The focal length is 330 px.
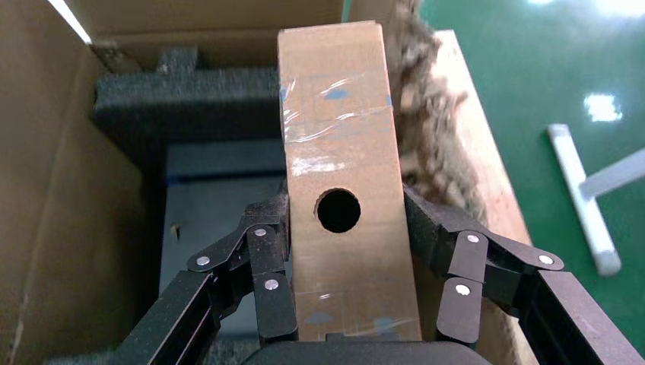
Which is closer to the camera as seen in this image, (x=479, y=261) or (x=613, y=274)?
(x=479, y=261)

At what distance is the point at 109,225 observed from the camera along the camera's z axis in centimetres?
34.3

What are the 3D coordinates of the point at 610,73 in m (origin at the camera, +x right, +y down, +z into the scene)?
(1.257, -0.496, 1.446)

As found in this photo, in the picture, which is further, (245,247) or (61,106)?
(61,106)

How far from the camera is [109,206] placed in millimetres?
347

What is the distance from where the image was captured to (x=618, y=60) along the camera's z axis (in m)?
1.472

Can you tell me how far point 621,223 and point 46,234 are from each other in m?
1.606

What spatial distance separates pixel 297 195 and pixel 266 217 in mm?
20

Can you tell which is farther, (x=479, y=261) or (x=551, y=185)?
(x=551, y=185)

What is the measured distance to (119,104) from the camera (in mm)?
324

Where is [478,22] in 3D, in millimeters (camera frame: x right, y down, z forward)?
(695, -743, 1492)

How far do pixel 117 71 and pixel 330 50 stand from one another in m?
0.340

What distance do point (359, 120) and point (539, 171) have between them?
1387 mm

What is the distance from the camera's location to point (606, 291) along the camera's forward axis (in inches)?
44.47

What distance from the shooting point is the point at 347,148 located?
14.4 centimetres

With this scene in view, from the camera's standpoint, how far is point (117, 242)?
352mm

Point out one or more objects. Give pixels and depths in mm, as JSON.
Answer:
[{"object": "small brown box", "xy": [338, 152], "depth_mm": 144}, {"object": "big cardboard box", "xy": [46, 190], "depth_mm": 267}]

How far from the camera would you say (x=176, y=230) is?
0.377m
